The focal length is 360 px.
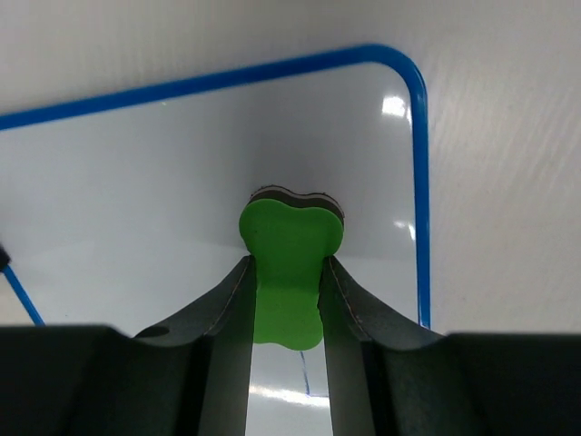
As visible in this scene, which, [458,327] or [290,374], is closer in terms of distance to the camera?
[458,327]

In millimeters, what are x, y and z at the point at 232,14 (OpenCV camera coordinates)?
(-21, -73, 123)

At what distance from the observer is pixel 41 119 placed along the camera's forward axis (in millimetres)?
147

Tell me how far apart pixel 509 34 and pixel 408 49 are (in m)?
0.033

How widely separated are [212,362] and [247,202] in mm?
97

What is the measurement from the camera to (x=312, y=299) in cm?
14.9

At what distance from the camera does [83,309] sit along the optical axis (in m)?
0.192

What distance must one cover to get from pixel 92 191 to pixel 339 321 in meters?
0.131

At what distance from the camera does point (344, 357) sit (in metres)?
0.078

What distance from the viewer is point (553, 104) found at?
12.5cm

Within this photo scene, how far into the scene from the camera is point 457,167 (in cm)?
13.7

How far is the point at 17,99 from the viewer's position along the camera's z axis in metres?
0.144

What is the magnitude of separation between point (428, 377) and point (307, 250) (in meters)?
0.099

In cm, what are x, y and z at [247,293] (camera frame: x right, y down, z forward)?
(-1.3, 2.1, 10.6)

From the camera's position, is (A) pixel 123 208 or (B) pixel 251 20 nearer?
(B) pixel 251 20

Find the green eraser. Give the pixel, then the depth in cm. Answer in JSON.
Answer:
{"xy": [290, 238], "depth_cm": 13.7}

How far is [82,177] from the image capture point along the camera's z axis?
156 mm

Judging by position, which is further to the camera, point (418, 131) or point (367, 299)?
point (418, 131)
